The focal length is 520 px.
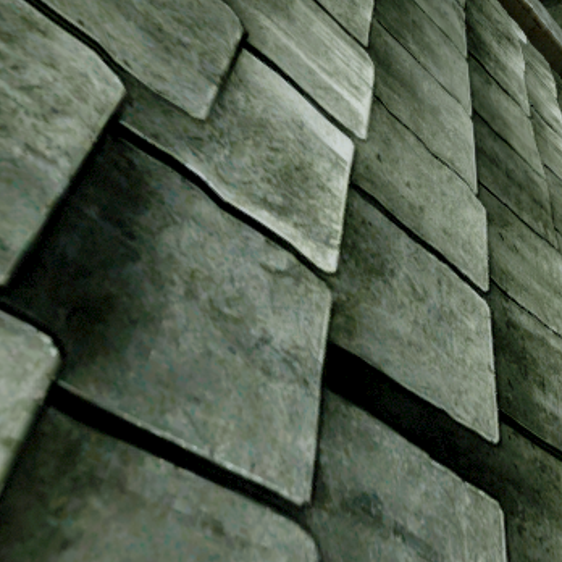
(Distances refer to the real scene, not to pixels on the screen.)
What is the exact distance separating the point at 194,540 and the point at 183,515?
0.17ft

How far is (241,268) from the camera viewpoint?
1.42 m

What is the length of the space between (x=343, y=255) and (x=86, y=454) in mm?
1101

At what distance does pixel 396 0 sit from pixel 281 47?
5.03 ft

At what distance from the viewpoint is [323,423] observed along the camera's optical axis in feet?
4.37

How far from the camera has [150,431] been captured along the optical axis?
1.00 meters

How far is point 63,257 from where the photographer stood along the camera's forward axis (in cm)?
106

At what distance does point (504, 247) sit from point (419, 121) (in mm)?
745

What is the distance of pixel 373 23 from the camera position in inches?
116

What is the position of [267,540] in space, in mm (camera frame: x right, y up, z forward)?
(-29, -558, 1037)

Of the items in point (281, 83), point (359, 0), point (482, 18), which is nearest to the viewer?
point (281, 83)

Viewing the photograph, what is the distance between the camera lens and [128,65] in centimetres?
152

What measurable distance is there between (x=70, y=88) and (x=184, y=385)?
79 centimetres

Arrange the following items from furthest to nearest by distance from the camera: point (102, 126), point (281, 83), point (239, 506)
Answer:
point (281, 83)
point (102, 126)
point (239, 506)

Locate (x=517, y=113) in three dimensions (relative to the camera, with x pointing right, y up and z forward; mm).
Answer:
(1598, 1098, 3983)

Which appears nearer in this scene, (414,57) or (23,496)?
(23,496)

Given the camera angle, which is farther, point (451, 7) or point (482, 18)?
point (482, 18)

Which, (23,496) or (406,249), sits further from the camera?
(406,249)

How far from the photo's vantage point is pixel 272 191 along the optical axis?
5.47ft

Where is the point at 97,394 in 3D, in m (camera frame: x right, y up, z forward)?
(-0.36, -0.23, 0.96)

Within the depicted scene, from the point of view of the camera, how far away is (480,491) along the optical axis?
1.64m

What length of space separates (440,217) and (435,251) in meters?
0.26

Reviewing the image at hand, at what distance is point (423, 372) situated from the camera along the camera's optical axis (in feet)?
5.73
